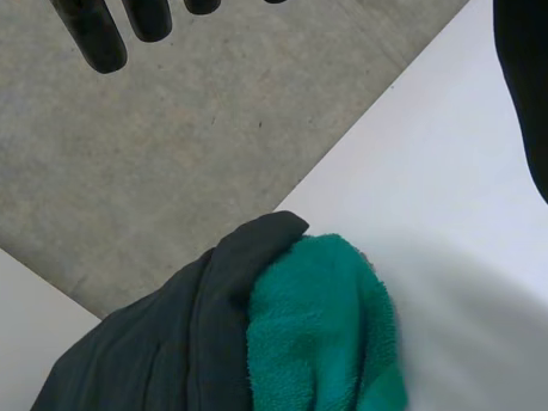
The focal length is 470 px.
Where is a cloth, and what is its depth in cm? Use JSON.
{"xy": [326, 380], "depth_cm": 25.6}
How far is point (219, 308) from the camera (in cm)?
29.7
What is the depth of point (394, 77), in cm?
68.7
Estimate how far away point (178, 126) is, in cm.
64.4
